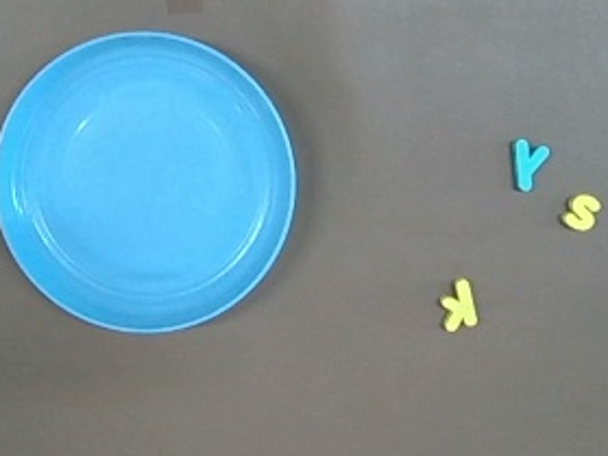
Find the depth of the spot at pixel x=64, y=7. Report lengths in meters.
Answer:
Approximately 0.546 meters.
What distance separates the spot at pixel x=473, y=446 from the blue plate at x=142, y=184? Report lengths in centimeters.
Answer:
Just about 29.6 centimeters.
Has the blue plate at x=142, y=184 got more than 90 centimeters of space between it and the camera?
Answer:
no
